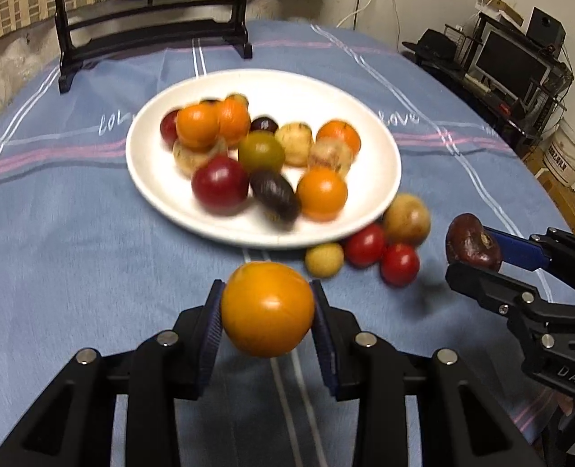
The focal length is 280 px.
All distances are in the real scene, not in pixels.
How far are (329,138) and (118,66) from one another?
399 mm

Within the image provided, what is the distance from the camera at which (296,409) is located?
14.0cm

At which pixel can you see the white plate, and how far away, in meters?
(157, 182), 0.205 meters

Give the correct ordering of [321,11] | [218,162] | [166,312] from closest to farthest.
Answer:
[166,312]
[218,162]
[321,11]

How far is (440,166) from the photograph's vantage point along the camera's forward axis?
30.2 cm

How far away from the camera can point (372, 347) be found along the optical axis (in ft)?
0.252

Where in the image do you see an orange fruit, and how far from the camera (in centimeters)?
(267,308), 9.2 centimeters

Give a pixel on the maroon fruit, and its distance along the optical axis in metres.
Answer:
(471, 247), 0.125 metres

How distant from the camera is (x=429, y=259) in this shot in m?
0.218

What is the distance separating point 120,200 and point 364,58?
0.522 meters

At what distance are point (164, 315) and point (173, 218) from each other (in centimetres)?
6.3

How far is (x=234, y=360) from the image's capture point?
15.2cm

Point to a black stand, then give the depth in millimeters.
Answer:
[152, 32], 362 millimeters

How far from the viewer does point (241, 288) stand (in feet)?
0.321

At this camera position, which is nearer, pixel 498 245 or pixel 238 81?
pixel 498 245

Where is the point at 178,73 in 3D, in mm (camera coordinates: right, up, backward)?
(-161, 241, -346)

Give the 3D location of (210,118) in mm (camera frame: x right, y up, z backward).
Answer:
(-56, 84, -185)

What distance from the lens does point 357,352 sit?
0.077 m

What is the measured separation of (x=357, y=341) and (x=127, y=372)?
7.1 centimetres

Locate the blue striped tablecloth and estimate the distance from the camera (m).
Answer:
(62,245), 0.166 m

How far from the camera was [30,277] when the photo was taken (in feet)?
0.472

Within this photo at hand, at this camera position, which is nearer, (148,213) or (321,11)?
(148,213)
